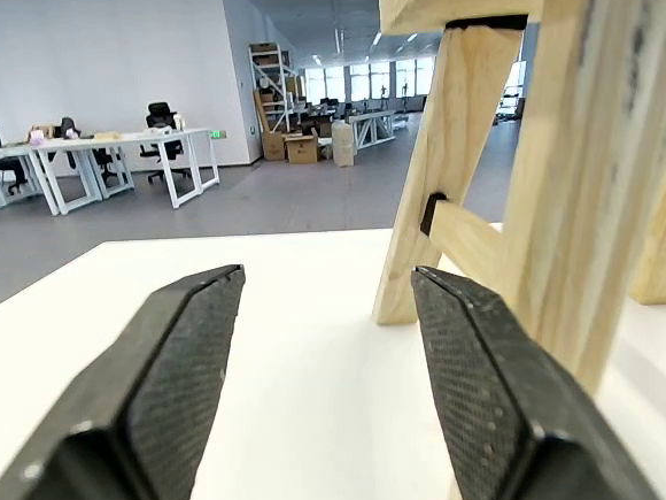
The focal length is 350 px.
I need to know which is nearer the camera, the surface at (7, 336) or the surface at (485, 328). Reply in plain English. Of the two, the surface at (7, 336) and the surface at (485, 328), the one nearest the camera is the surface at (485, 328).
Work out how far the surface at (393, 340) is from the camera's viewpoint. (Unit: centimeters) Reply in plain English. The camera is separated from the surface at (393, 340) by 27.5 centimetres.
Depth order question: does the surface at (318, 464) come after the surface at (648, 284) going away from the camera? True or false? False.
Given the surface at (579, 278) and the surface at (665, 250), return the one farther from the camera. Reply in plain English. Of the surface at (579, 278) and the surface at (665, 250), the one sitting further away is the surface at (665, 250).
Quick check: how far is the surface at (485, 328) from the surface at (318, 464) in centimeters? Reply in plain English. Straight-line distance, the surface at (485, 328) to the surface at (318, 464): 16.2 centimetres.
